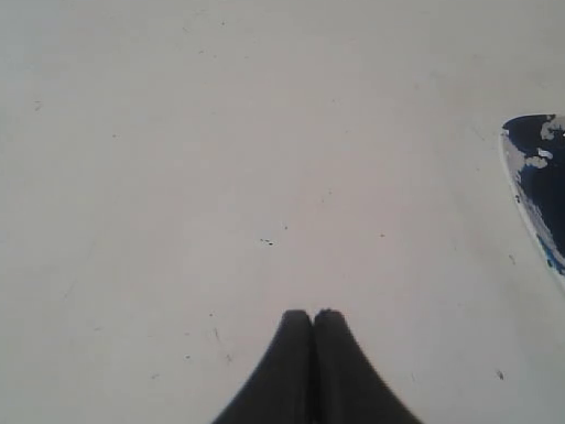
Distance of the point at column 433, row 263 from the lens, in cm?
About 30.4 cm.

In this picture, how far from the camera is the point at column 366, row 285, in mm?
About 296 mm.

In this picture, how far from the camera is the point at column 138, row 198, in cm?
About 35.9 cm.

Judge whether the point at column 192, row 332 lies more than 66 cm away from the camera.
No.

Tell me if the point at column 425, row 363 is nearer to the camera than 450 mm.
Yes.

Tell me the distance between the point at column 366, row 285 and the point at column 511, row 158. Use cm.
About 13.2 cm.

